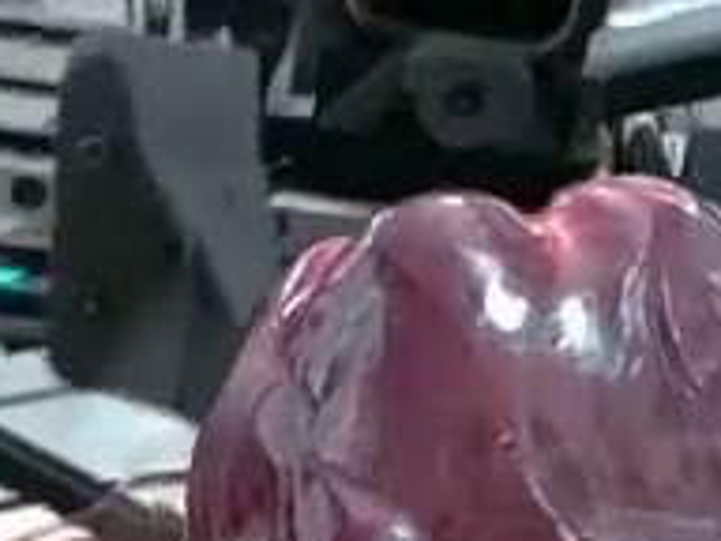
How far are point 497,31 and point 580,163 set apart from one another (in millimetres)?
28

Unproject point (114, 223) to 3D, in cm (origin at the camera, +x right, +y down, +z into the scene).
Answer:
(-3.8, -0.7, 19.8)

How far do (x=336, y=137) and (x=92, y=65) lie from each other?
0.046m

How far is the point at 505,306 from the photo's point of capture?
0.303ft

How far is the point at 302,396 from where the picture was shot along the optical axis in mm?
96

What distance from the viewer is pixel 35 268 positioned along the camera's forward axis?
220mm

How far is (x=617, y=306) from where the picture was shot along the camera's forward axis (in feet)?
0.304

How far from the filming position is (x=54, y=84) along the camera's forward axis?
0.215 m

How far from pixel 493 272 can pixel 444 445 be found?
0.049 ft

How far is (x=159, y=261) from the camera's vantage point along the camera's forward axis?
0.651ft

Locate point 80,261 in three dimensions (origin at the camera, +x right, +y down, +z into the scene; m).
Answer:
(-0.044, -0.001, 0.200)

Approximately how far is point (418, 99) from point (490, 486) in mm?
145

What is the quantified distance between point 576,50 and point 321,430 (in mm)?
154

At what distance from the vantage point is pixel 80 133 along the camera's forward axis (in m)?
0.195

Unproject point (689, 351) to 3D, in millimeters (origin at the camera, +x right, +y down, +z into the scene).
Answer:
(25, 6, 91)

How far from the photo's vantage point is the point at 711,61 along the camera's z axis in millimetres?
1089

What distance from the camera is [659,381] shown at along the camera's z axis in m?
0.089
